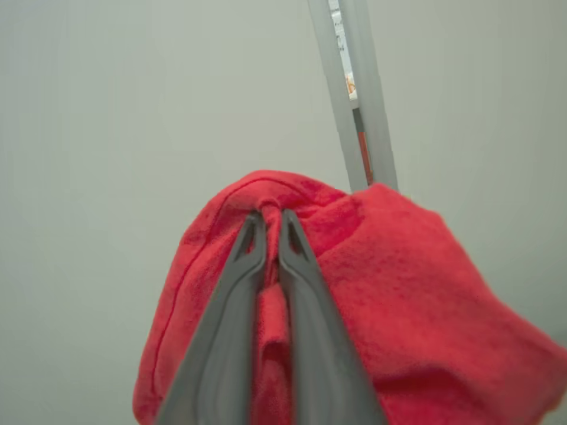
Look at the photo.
Prompt: Where along the depth axis is the spot at (x=56, y=167), counting from the camera?
Response: 42.7 cm

Prompt: Is the spot at (x=130, y=310) less than 22 cm away from where the picture was taken? (yes/no)
Response: no

Prompt: How far do you reckon the spot at (x=352, y=89) is from the spot at (x=130, y=310)?
Response: 54.4 cm

Prompt: Determine the additional camera distance of the spot at (x=554, y=284) over the spot at (x=57, y=26).
Response: 22.3 cm

Prompt: From this vantage point, how far off is the spot at (x=64, y=162)?
Response: 42.6 cm

Prompt: What is the depth value of the spot at (x=77, y=91)?
Response: 40.3 cm

